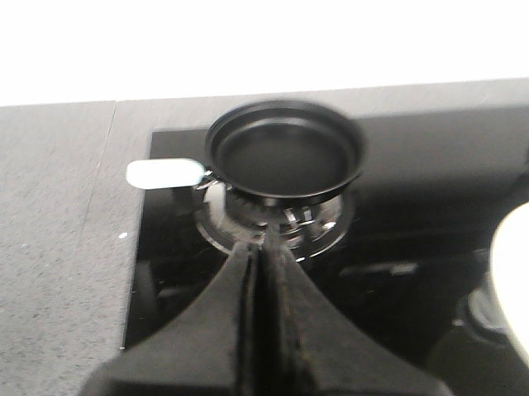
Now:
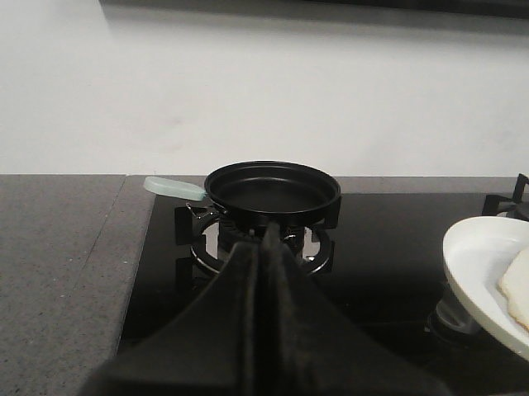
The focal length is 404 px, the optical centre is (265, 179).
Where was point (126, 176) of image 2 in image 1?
[116, 103]
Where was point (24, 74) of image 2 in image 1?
out of view
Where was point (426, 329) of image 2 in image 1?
[457, 320]
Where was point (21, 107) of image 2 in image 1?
out of view
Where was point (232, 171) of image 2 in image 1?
[235, 118]
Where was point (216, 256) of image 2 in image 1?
[222, 228]
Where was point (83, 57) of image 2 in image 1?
out of view
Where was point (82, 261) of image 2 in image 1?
[75, 236]
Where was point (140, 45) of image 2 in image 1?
out of view
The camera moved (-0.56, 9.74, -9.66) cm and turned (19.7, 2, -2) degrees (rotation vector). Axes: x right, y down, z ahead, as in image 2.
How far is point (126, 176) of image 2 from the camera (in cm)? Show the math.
In image 1: (116, 103)
Lens distortion: small
With the camera's turn undone = (116, 103) rotated by (-19.7, -2, 2) degrees = (101, 238)
Disparity in y = 238 − 176 = 62 px
Pixels from centre = 238 − 179 = 59 px
Depth = (focal length × move down − pixels from centre × move ahead) ÷ disparity = (404 × 9.74 − 59 × (-9.66)) ÷ 62 = (3934.96 − (-569.94)) ÷ 62 = 4504.9 ÷ 62 = 72.7 cm
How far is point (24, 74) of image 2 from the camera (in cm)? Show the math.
In image 1: out of view, so can't triangulate
Estimated depth ≈ 64.6 cm
